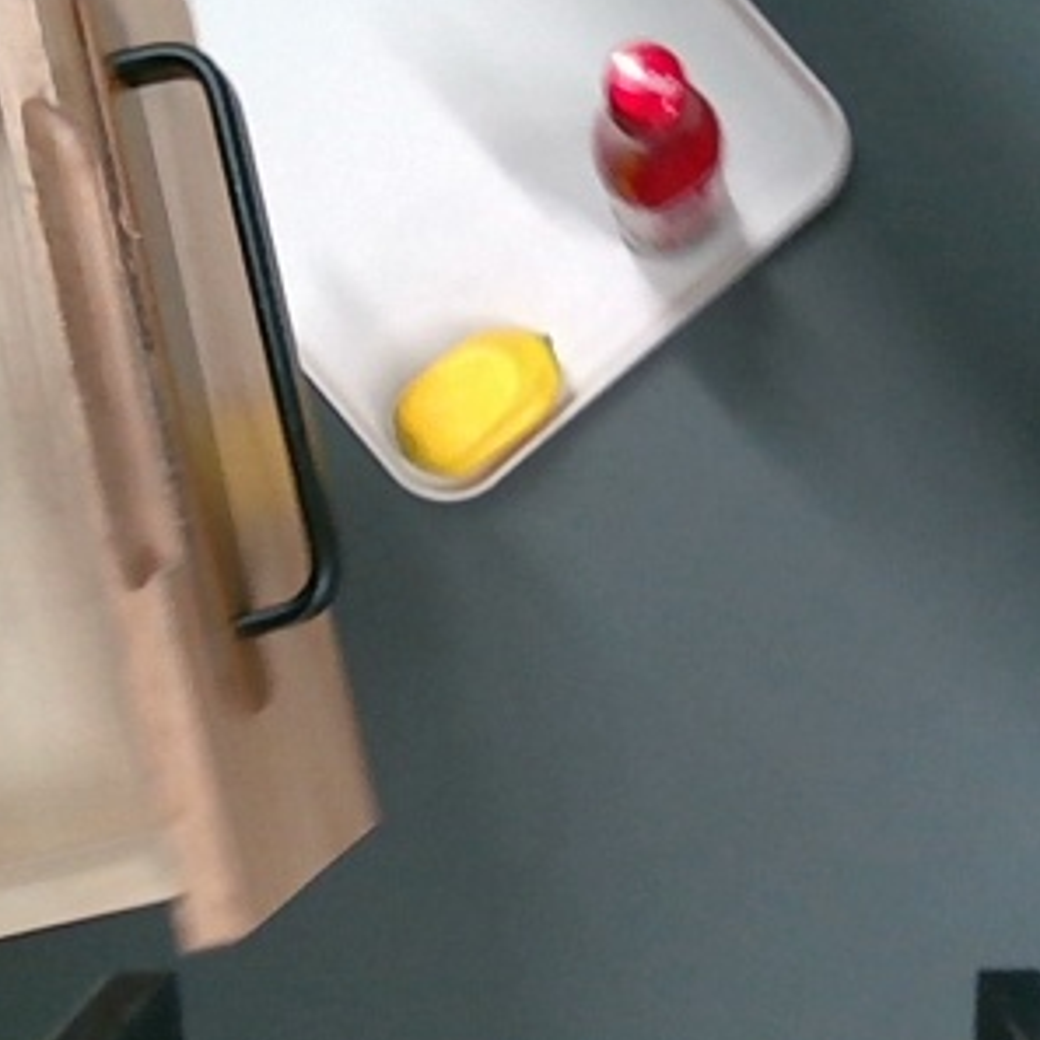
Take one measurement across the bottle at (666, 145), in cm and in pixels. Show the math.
Physical size ≈ 4.8 cm
Endpoints: (596, 149), (718, 143)
Size in pixels = √((718 - 596)² + (149 - 143)²) = 122 px
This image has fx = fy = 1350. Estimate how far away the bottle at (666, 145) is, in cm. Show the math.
Depth = focal length × physical size / size in pixels = 1350 × 4.8 / 122 = 53.1 cm
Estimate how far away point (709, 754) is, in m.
0.644
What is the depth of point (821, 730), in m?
0.642
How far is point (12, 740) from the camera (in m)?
0.419
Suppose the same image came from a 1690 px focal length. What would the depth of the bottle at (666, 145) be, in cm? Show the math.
Depth = focal length × physical size / size in pixels = 1690 × 4.8 / 122 = 66.5 cm
